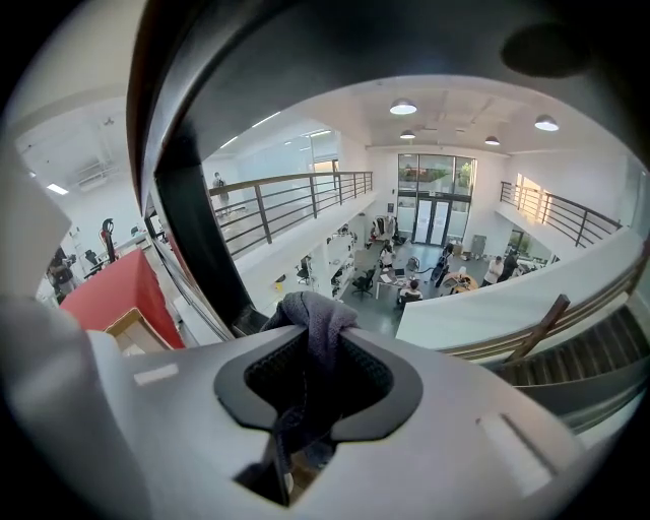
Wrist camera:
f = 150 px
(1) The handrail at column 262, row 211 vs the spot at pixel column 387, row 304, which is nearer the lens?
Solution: the handrail at column 262, row 211
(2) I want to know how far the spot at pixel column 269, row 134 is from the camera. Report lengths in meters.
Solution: 3.939 meters
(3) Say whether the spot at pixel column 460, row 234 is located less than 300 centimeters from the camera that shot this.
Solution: no
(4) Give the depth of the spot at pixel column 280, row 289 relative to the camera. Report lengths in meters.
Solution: 5.053 meters
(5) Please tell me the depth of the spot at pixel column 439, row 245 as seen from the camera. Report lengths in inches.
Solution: 230.3 inches
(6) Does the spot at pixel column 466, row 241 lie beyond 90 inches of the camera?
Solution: yes
